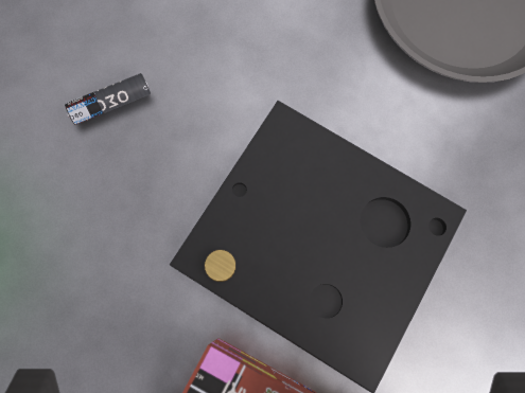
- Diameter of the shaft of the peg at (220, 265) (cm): 1.7
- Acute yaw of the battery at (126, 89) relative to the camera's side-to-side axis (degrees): 26
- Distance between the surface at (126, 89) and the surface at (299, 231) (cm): 13.5
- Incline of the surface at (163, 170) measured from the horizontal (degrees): 0
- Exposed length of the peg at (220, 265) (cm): 0.6
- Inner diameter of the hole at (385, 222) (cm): 3.0
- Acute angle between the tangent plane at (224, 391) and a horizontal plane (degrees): 0
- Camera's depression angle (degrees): 76
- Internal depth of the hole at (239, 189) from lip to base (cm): 0.3
